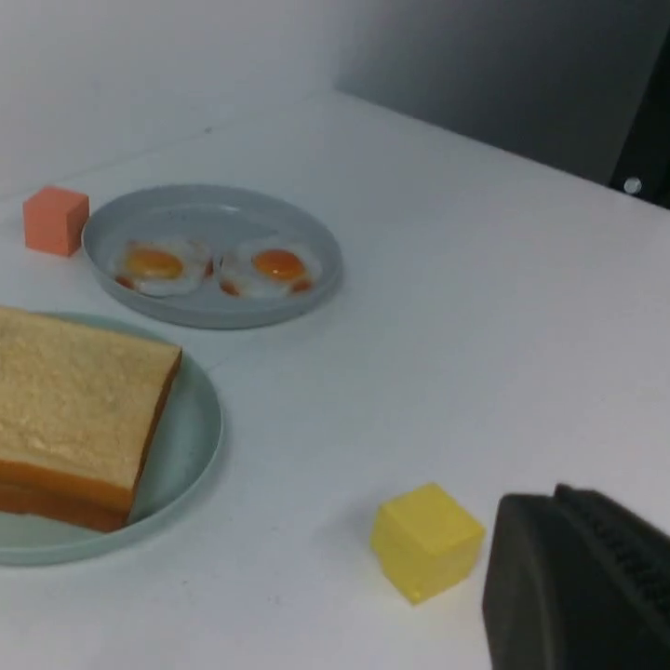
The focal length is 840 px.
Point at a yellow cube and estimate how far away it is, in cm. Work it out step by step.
Location: (425, 542)
Edge pixels: (403, 493), (452, 585)
Size in the image = √((452 - 403)² + (585 - 493)²) = 104 px
Real size ≈ 4.6 cm
Distance from the camera = focal length · real size / size in the image = 840 · 4.6 / 104 = 37.2 cm
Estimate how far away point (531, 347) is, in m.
0.563
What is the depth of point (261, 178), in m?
0.749
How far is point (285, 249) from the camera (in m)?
0.627
